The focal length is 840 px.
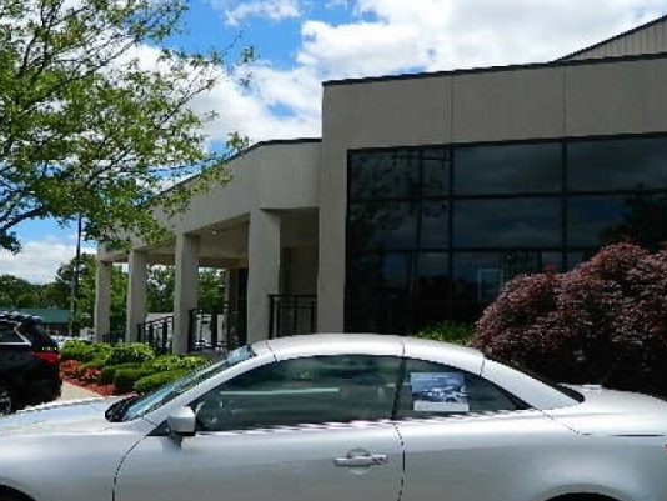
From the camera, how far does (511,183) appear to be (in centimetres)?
1531

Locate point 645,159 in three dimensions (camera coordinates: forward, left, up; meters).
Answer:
(14.78, -5.33, 1.55)

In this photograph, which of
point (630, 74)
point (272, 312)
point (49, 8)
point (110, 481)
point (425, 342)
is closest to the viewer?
point (110, 481)

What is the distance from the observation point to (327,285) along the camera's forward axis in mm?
16109

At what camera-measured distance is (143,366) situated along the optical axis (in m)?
16.4

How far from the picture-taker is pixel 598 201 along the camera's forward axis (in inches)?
583

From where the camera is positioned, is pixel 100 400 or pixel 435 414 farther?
pixel 100 400

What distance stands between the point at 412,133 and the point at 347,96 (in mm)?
1514

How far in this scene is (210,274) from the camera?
73906 millimetres

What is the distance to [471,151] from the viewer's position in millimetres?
15588

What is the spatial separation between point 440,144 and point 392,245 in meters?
2.06

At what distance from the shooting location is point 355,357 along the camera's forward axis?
4.48 meters

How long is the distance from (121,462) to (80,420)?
565mm

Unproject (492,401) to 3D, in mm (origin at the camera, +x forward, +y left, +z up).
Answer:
(4369, -822, -783)

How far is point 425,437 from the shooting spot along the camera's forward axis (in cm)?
414

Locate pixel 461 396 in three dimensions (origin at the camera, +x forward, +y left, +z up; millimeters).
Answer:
(4358, -661, -756)

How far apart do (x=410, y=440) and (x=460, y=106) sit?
1225 cm

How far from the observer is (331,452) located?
160 inches

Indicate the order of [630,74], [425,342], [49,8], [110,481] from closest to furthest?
[110,481] < [425,342] < [49,8] < [630,74]

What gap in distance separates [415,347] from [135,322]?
989 inches

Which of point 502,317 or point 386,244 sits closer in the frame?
point 502,317

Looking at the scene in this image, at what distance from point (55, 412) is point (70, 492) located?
3.07 ft

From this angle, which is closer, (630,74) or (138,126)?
(138,126)
